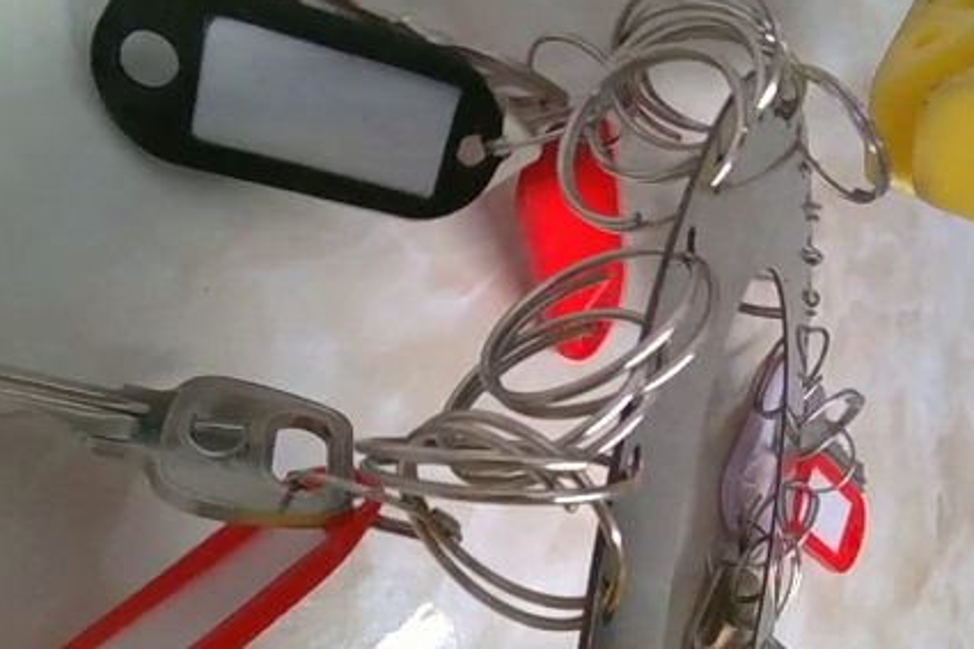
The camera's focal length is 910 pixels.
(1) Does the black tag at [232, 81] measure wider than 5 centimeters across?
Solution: Nope.
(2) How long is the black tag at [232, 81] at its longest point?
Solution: 4.9 centimeters.
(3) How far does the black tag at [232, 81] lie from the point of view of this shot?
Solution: 10.5 centimeters.
